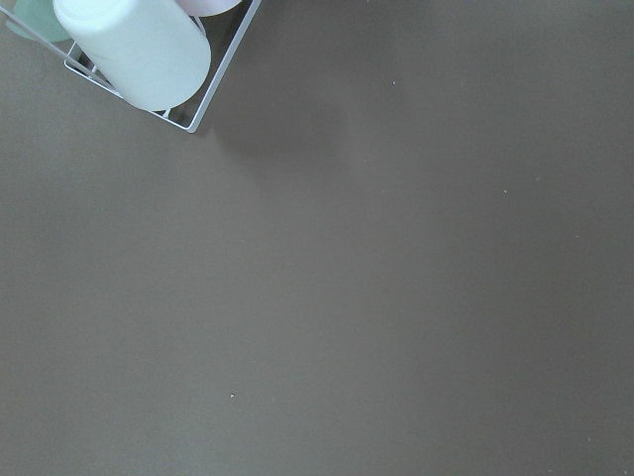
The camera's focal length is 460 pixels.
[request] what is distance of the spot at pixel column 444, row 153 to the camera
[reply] around 41.6 cm
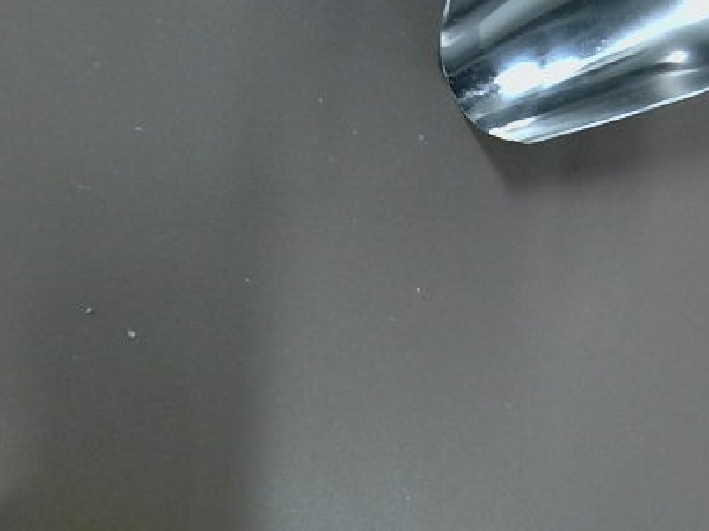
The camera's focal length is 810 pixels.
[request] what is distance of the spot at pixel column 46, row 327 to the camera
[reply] around 34.3 cm
